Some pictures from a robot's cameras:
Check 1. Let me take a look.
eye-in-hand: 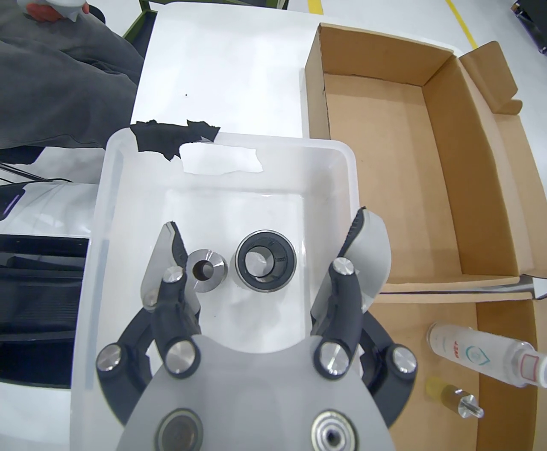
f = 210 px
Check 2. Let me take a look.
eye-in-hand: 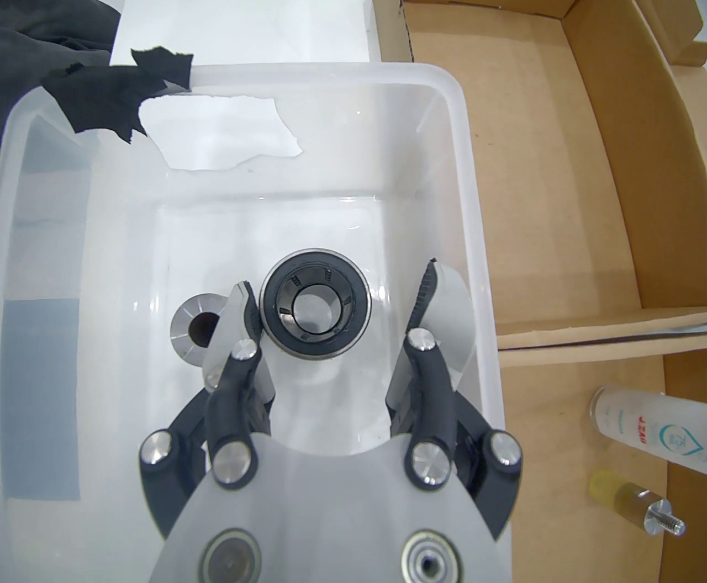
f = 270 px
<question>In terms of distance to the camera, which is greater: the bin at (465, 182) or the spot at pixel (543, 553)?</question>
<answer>The spot at pixel (543, 553).</answer>
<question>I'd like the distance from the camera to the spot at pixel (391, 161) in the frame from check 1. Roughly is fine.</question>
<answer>28cm.</answer>
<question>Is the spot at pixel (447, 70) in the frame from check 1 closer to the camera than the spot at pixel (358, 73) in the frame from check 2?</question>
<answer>No.</answer>
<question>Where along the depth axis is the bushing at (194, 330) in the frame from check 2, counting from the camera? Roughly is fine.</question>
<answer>14cm.</answer>
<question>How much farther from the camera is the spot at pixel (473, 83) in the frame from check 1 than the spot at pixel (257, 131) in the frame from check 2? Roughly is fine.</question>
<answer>14cm.</answer>
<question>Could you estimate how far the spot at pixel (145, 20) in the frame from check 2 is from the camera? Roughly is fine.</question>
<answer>22cm.</answer>
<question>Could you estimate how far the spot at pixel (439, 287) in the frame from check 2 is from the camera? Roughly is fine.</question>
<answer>10cm.</answer>
